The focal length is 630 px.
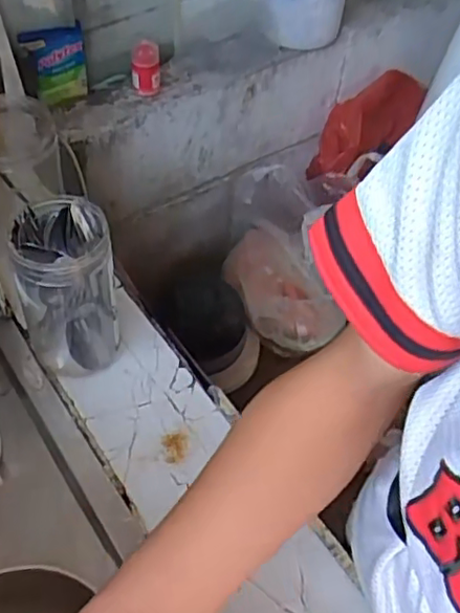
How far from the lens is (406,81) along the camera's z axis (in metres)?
1.279

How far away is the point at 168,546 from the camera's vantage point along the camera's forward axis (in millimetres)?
398

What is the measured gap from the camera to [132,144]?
98.2cm

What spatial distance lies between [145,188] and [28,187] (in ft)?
1.269

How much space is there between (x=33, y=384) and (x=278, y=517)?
0.324m

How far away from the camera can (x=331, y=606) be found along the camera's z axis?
536 mm

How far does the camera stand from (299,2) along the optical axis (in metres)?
1.042

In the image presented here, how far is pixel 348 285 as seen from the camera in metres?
0.366

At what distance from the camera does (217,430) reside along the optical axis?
620 millimetres

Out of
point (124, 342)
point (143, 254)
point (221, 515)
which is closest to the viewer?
point (221, 515)

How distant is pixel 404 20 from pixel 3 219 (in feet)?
2.848

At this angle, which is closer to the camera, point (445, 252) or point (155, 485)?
point (445, 252)

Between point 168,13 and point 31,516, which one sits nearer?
point 31,516

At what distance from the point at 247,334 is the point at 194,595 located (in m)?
0.652

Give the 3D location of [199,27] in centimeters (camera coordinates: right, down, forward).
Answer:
(-5.3, -48.3, 107.9)

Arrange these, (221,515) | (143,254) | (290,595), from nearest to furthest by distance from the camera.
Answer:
(221,515) → (290,595) → (143,254)

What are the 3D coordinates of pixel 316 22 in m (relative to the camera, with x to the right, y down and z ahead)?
(0.145, -0.476, 1.057)

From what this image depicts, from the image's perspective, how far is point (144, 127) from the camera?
97.7 centimetres

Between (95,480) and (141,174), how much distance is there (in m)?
0.596

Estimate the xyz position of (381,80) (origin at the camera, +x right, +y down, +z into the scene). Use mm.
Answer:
(297, -446, 1256)

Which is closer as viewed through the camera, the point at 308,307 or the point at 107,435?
the point at 107,435

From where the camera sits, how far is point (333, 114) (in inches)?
45.04

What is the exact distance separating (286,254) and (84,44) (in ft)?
1.505
